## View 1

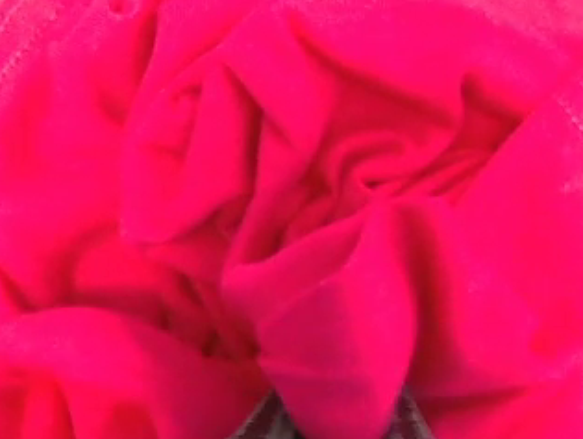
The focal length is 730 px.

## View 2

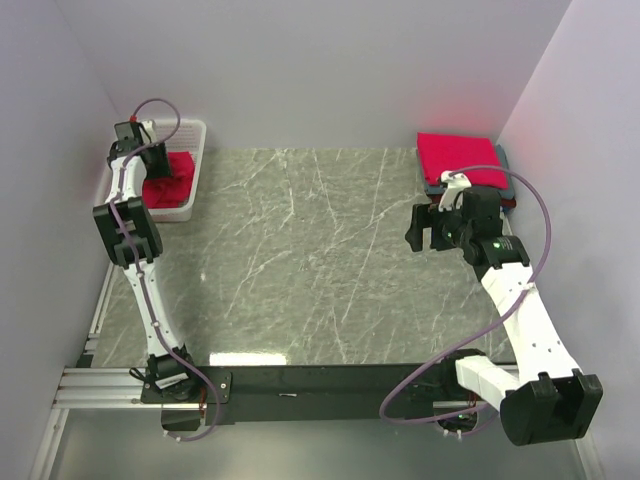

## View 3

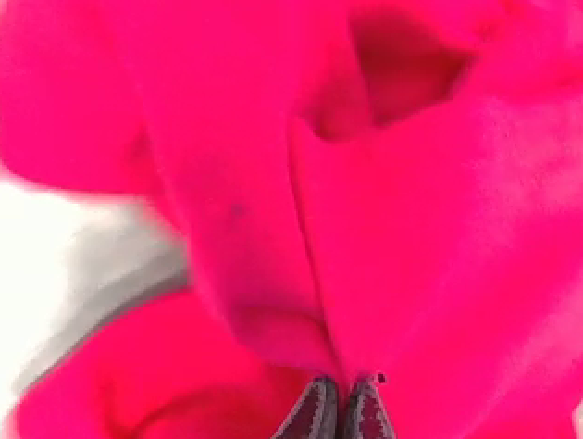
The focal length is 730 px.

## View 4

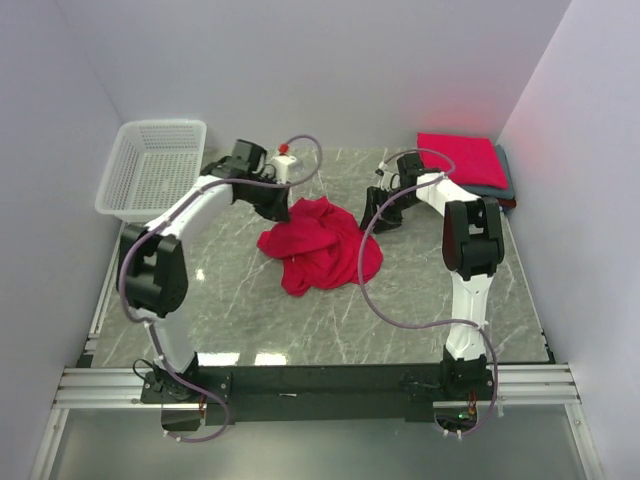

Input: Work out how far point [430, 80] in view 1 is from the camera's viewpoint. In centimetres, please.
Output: 14.2 centimetres
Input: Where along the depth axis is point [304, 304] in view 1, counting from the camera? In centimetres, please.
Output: 12.2 centimetres
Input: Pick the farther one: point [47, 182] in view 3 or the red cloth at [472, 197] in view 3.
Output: point [47, 182] in view 3
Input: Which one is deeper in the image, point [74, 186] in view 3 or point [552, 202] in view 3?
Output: point [74, 186] in view 3
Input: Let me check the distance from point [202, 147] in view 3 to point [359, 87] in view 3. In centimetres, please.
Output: 5.5 centimetres
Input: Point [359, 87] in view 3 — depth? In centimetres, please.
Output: 22.9 centimetres
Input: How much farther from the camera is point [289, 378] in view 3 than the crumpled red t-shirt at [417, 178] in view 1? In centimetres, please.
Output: 9.1 centimetres
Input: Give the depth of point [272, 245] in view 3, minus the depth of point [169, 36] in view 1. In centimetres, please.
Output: 4.3 centimetres
